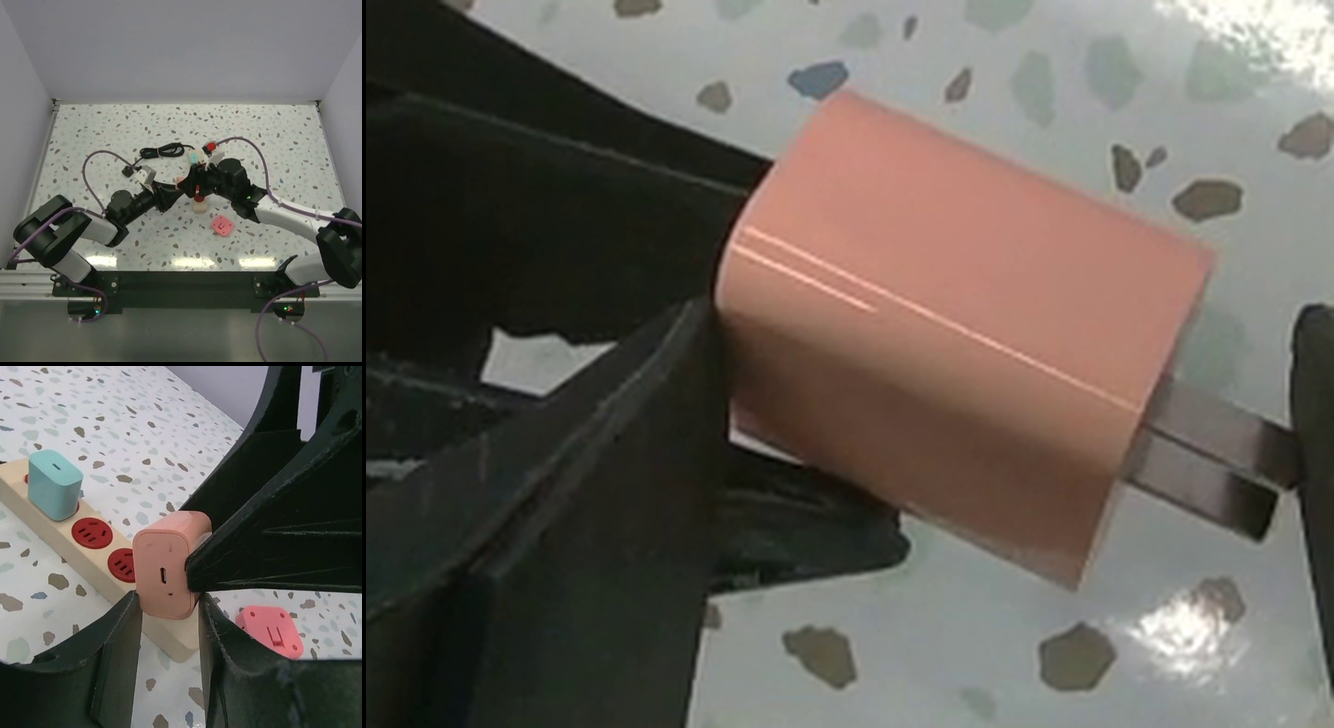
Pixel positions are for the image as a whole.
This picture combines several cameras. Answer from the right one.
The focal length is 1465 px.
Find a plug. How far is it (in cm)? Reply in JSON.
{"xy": [962, 332], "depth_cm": 13.9}
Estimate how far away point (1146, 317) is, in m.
0.141
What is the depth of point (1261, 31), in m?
0.288
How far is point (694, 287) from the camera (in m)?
0.182
